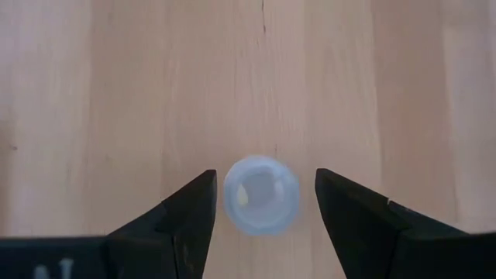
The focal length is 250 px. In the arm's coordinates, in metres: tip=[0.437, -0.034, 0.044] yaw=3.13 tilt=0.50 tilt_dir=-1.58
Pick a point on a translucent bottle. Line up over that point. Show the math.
Translucent bottle: pixel (261, 194)
Spot straight below the gripper: (263, 179)
Error right in the picture: about -0.001 m
Error up in the picture: about -0.010 m
Picture right, in the arm's axes = (cos(yaw), sin(yaw)) = (cos(3.13), sin(3.13)) = (-1.000, 0.012)
Picture up, in the arm's axes = (-sin(yaw), cos(yaw)) = (-0.012, -1.000)
Move = error right * picture right + error up * picture up = -0.001 * (-1.000, 0.012) + (-0.010) * (-0.012, -1.000) = (0.001, 0.010) m
New position = tip + move = (0.437, -0.034) + (0.001, 0.010) = (0.438, -0.024) m
Length of the move = sqrt(0.001^2 + 0.010^2) = 0.010 m
Lined up before the move (within 0.02 m)? 0.010 < 0.02, so yes
